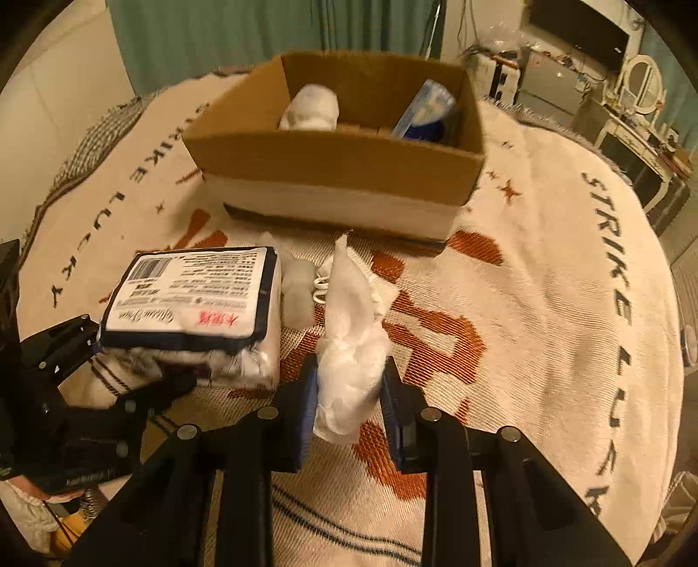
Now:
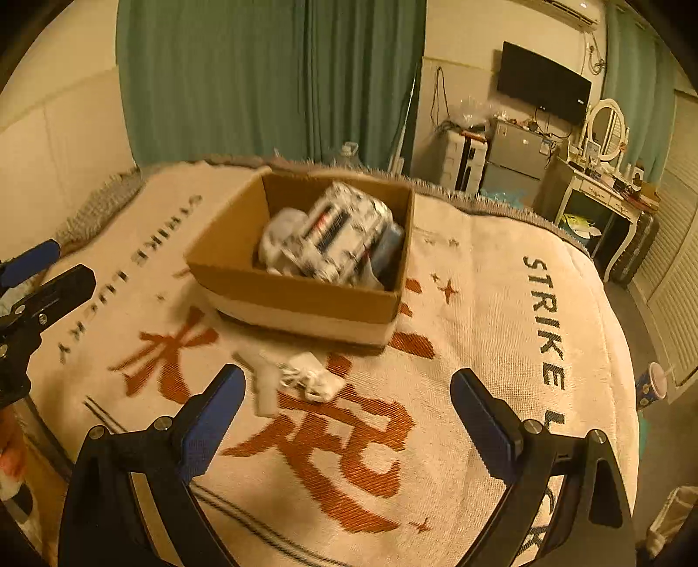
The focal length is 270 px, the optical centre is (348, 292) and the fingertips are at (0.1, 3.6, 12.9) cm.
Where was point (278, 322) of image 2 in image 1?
[306, 210]
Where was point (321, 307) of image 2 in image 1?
[370, 179]
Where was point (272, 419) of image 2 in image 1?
[303, 335]
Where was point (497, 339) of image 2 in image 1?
[567, 254]
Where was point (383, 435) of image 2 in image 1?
[450, 361]
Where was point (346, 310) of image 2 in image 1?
[404, 183]
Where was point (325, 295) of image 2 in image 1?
[378, 157]
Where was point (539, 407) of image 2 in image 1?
[614, 341]
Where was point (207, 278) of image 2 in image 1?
[216, 158]
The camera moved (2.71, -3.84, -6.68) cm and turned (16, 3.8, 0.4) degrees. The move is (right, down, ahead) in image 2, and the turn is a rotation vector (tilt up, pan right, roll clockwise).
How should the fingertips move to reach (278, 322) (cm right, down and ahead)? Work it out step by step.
In image 1: (306, 210)
Lens distortion: too large to triangulate
Depth ≈ 27.3 cm
Right of the camera ≈ -7.3 cm
Down from the camera ≈ 3.1 cm
Offset = (right, down, depth) − fingertips = (-7.3, 3.1, 27.3) − (0.1, 3.6, 12.9) = (-7.4, -0.5, 14.4) cm
Between the fingers? no
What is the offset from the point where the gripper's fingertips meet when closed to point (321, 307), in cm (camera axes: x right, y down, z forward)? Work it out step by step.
In image 1: (370, 179)
Lens distortion: too large to triangulate
Depth ≈ 23.8 cm
Right of the camera = (x − centre x) × depth / focal length = (321 − 348) × 23.8 / 270 = -2.4 cm
Down from the camera = (y − centre y) × depth / focal length = (307 − 292) × 23.8 / 270 = 1.3 cm
Offset = (right, down, depth) − fingertips = (-2.4, 1.3, 23.8) − (0.1, 3.6, 12.9) = (-2.5, -2.3, 10.9) cm
Between the fingers? no
